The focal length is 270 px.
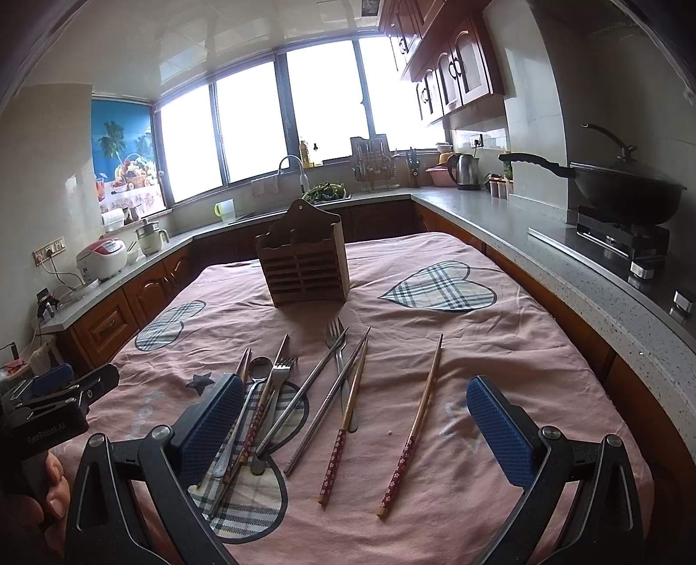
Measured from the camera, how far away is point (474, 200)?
1012mm

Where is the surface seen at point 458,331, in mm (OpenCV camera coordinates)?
(139, 44, 336)

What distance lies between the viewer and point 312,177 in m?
1.86

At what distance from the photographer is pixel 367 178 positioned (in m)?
1.72

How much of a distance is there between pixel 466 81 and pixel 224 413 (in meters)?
1.40

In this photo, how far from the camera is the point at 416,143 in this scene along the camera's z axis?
1907 millimetres

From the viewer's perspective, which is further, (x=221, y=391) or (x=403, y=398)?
(x=403, y=398)

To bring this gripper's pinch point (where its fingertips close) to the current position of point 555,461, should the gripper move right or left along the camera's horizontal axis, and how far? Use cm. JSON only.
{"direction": "right", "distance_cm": 5.5}

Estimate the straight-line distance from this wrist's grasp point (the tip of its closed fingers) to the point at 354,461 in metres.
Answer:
0.13

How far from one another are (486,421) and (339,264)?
382mm

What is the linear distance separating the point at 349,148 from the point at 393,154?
0.48 metres

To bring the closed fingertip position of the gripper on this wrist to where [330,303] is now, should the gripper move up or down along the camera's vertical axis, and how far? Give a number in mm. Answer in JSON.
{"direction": "up", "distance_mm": 28}

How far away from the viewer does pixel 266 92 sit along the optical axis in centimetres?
170.4

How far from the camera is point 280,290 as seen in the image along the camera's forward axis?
1.583ft

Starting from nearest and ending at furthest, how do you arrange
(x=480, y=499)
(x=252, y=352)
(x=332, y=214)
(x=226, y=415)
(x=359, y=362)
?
(x=226, y=415), (x=480, y=499), (x=359, y=362), (x=252, y=352), (x=332, y=214)

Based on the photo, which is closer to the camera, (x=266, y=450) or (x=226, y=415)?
(x=226, y=415)

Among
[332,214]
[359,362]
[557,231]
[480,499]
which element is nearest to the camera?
[480,499]

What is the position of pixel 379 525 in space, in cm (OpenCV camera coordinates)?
(1.8, 16.5, 14.2)

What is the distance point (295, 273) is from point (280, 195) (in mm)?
1698

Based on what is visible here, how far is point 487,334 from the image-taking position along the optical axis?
0.32 m

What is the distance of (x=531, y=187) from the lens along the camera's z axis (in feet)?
2.40

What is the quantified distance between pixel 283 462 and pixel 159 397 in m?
0.23

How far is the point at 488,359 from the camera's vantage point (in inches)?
10.27

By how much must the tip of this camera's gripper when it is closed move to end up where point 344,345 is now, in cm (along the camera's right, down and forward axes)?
(-1.4, 2.6, 22.7)

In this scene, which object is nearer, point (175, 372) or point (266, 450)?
point (266, 450)

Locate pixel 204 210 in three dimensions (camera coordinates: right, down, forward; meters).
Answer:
(-1.298, -0.766, 1.986)

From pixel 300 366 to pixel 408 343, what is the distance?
0.465 feet
